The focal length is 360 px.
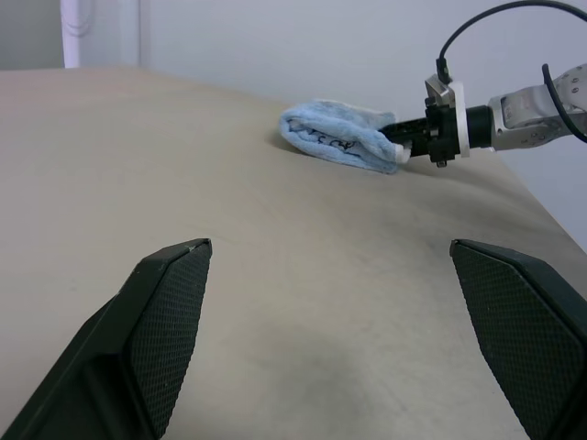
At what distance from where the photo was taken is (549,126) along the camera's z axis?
1.166 ft

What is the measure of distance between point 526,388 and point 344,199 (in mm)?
258

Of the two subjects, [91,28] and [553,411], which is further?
[91,28]

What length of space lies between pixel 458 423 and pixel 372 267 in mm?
105

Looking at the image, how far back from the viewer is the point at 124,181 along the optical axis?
0.911 ft

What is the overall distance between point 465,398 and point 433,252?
5.04 inches

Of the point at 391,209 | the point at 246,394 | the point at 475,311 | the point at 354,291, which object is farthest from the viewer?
the point at 391,209

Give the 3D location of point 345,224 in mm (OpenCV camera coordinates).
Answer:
(41, 3, 282)

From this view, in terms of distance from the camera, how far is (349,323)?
185 mm

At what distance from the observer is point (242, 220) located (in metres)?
0.256

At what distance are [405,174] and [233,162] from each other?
0.652 feet

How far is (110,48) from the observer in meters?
0.767

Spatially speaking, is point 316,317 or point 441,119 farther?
point 441,119

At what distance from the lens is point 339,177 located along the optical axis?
1.220 feet

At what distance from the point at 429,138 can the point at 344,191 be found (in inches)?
5.22

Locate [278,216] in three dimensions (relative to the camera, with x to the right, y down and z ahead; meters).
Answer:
(-0.011, -0.003, 0.271)

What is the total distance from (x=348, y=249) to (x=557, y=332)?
0.187 m

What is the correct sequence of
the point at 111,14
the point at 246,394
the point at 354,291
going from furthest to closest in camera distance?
1. the point at 111,14
2. the point at 354,291
3. the point at 246,394

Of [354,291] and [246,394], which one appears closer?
[246,394]

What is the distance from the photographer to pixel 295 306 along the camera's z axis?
0.188 metres

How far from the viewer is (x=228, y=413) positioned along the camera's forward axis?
0.131m

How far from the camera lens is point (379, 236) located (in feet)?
0.905

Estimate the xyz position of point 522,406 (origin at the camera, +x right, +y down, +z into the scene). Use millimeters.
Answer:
(47, 38, 73)
